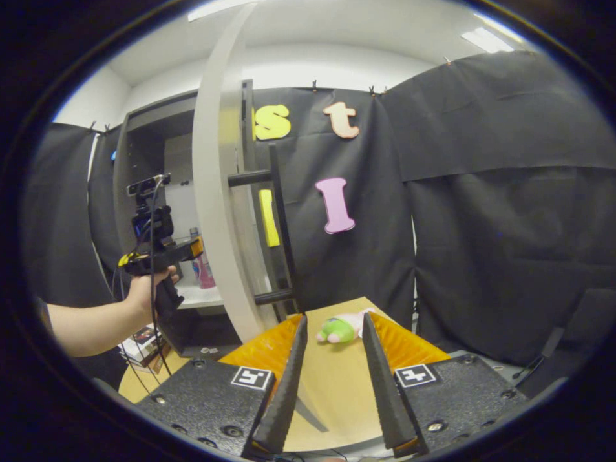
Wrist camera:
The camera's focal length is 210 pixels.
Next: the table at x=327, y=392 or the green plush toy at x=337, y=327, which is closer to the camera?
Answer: The table
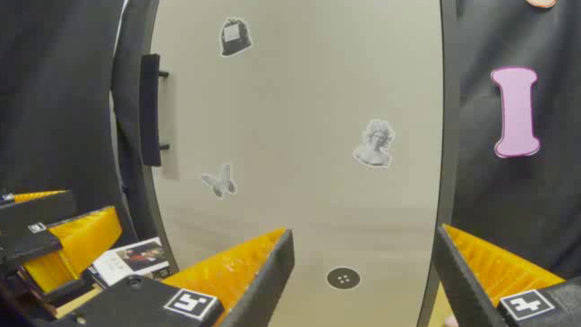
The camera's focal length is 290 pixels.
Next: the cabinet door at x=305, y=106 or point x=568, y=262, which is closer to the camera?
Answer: The cabinet door at x=305, y=106
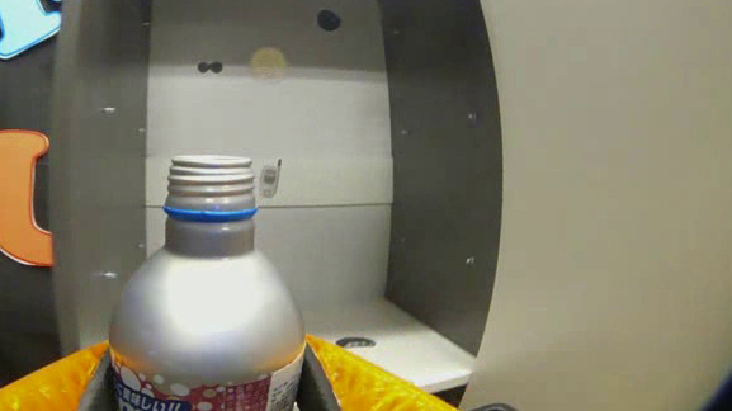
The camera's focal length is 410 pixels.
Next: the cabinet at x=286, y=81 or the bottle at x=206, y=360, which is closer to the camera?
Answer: The bottle
